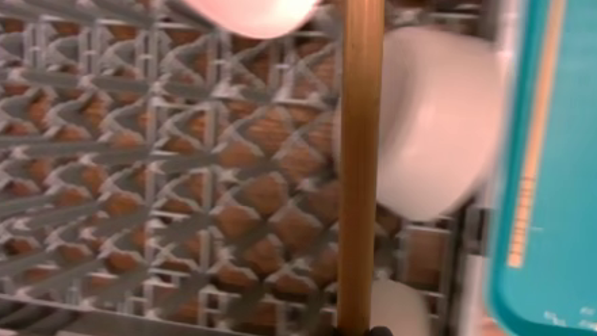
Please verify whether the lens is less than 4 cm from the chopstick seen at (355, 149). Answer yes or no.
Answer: no
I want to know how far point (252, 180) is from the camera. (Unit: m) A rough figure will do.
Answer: 0.38 m
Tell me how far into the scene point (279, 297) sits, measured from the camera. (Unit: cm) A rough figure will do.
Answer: 38 cm
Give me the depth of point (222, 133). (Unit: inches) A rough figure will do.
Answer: 15 in
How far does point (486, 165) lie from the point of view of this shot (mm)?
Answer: 240 mm
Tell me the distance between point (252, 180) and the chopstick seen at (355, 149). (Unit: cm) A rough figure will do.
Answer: 30 cm
